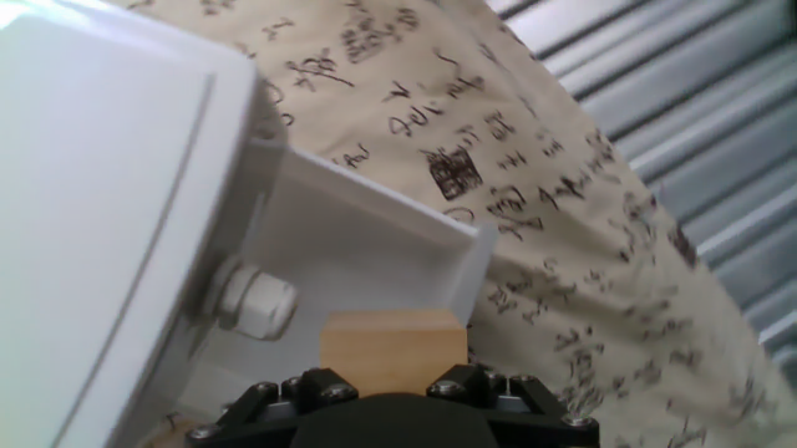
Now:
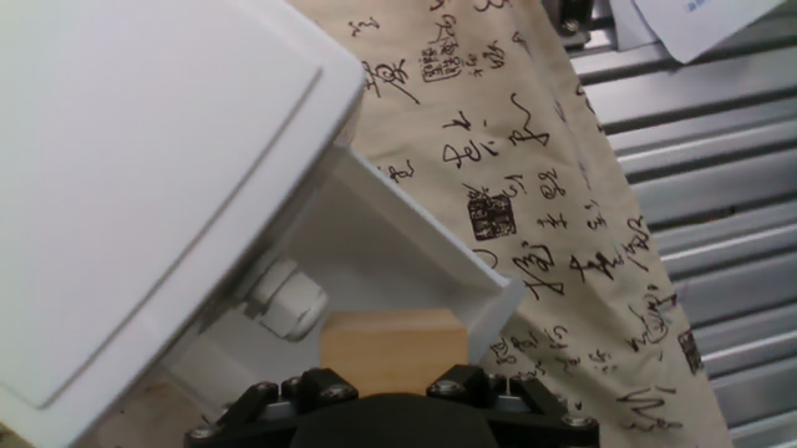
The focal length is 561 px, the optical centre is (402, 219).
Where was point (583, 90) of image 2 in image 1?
[505, 24]
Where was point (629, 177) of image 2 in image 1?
[576, 95]
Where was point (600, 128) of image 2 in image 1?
[534, 57]
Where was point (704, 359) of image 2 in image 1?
[700, 250]
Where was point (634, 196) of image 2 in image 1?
[586, 112]
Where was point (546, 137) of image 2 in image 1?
[480, 81]
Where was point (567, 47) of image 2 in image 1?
out of view
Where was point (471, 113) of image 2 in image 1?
[405, 80]
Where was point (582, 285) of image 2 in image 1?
[557, 213]
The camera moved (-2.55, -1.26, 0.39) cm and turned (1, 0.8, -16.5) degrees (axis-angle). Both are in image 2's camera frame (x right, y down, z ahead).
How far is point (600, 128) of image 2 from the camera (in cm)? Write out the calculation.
In image 1: (534, 57)
Lens distortion: small
Corrected for the turn = (534, 57) rotated by (-1, -0.8, 16.5) degrees = (564, 111)
Shift in x = 564 - 600 = -36 px
Pixels from centre = 564 - 402 = 162 px
Depth = (focal length × move right - pixels from centre × move ahead) / shift = (561 × (-2.55) - 162 × 0.39) / (-36) = (-1430.55 - 63.18) / (-36) = -1493.73 / (-36) = 41.5 cm
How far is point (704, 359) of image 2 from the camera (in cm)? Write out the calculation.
In image 1: (700, 250)
Lens distortion: small
Corrected for the turn = (700, 250) rotated by (-1, -0.8, 16.5) degrees = (669, 341)
Shift in x = 669 - 704 = -35 px
Pixels from centre = 669 - 402 = 267 px
Depth = (focal length × move right - pixels from centre × move ahead) / shift = (561 × (-2.55) - 267 × 0.39) / (-35) = (-1430.55 - 104.13) / (-35) = -1534.68 / (-35) = 43.8 cm
